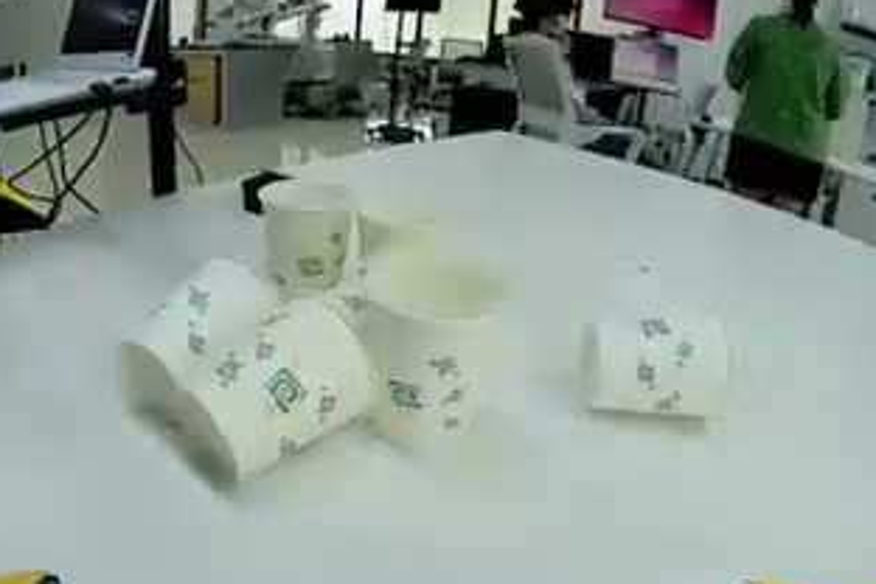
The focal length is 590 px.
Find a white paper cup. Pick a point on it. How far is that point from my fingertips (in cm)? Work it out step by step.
Where the fingertips would meet: at (443, 548), depth ≈ 12.8 cm
White paper cup: at (293, 380), depth ≈ 26.8 cm
Ahead = object depth - fingertip depth = 26.8 - 12.8 = 14.0 cm
Right of the fingertips ≈ -5.7 cm
Down from the fingertips ≈ -2.2 cm
Straight-line distance = √(ahead² + right² + down²) = √(14.0² + (-5.7)² + (-2.2)²) = 15.3 cm
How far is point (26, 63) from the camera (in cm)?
447.6
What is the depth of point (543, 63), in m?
2.100
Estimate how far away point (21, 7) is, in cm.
429.4
